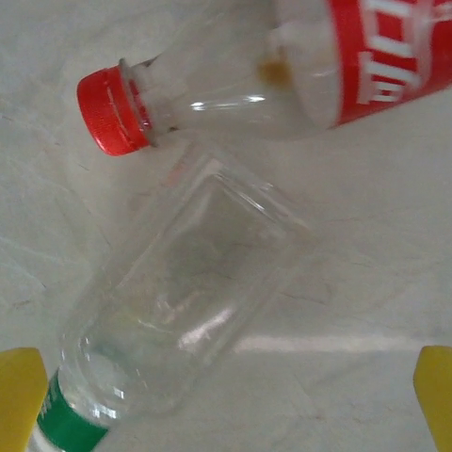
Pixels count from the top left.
In pixel coordinates with the origin at the top-left and y increasing downward, which has the smaller y value: the bottle at <217, 242> or the green label at <67, 430>? Return JSON.
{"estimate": "the bottle"}
If this image were rotated a full 360 degrees, on which side of the bottle at <217, 242> would the green label at <67, 430> be, left or right? Return JSON.
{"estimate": "left"}
Shifting the bottle at <217, 242> which way, left or right in the camera view, would widen the horizontal gap between it and the green label at <67, 430>? Return JSON.
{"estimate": "right"}
In a y-up frame laid over the photo, is the y component of the offset vector from the bottle at <217, 242> toward the green label at <67, 430> negative or positive? Return JSON.
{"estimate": "negative"}
